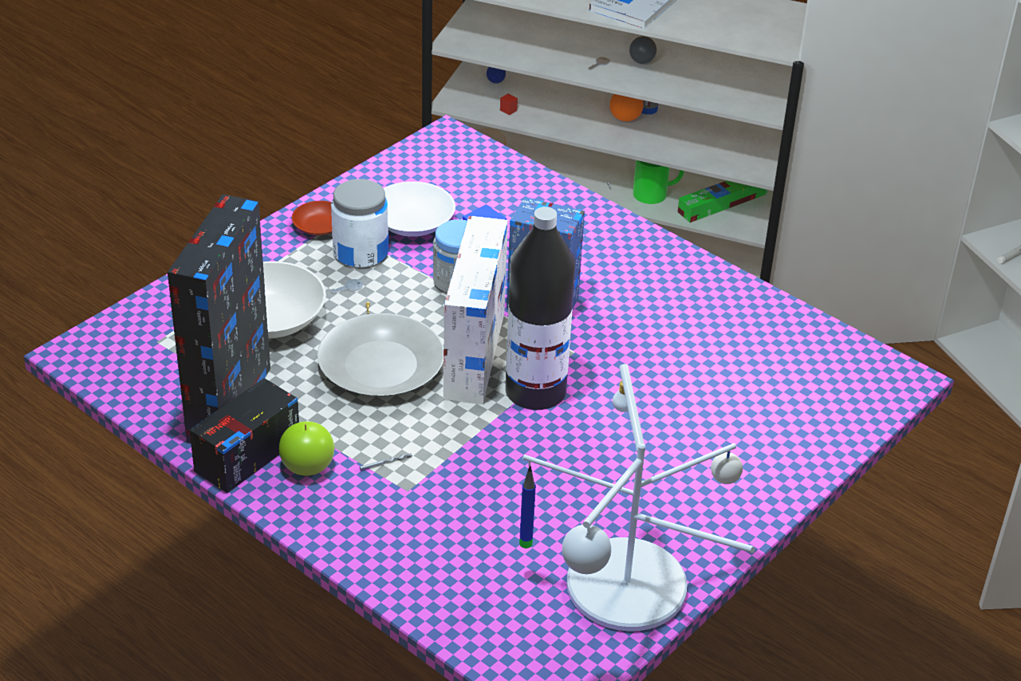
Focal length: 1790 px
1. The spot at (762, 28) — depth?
3.55 meters
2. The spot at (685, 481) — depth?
2.44 meters
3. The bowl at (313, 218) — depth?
2.87 meters
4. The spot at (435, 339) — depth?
2.62 meters
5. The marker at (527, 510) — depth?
2.21 meters
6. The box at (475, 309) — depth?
2.44 meters
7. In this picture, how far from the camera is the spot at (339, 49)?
4.86 meters
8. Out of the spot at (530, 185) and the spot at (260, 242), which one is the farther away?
the spot at (530, 185)
